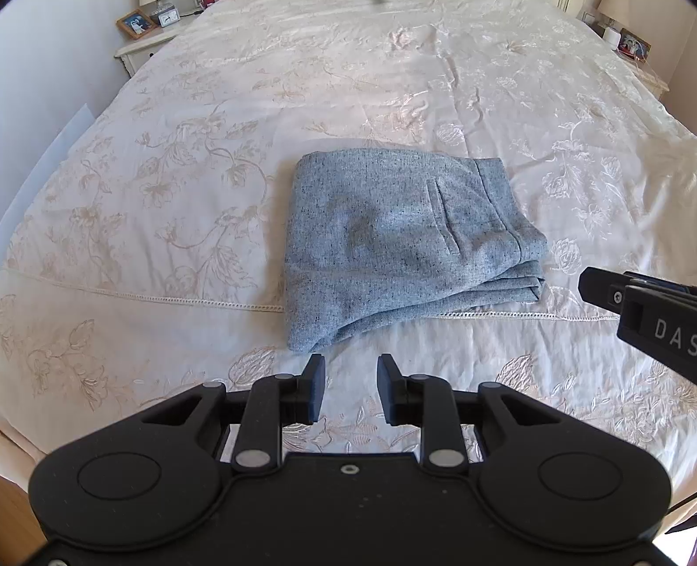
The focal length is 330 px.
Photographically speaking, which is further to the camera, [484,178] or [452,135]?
[452,135]

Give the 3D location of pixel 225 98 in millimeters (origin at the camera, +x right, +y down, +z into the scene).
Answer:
(-249, -374, 546)

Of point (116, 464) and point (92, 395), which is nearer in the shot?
point (116, 464)

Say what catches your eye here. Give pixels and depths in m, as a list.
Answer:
- bed [172,174]: 0.451 m

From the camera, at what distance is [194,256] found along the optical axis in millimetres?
382

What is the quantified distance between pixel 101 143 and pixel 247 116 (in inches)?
14.69

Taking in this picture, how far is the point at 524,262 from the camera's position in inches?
13.31

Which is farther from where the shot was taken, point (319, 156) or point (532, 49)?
point (532, 49)

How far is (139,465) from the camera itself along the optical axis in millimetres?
48

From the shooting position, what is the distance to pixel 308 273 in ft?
1.108

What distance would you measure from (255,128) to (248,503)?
55.4 cm

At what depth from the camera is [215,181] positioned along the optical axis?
0.438 m

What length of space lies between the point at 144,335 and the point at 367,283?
27.6cm

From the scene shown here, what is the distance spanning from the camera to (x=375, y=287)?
12.67 inches

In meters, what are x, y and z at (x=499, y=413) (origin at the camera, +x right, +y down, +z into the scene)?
(0.041, 0.035, 0.075)

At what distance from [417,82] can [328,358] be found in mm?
558

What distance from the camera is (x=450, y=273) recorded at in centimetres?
32.3

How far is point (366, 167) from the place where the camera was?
393mm
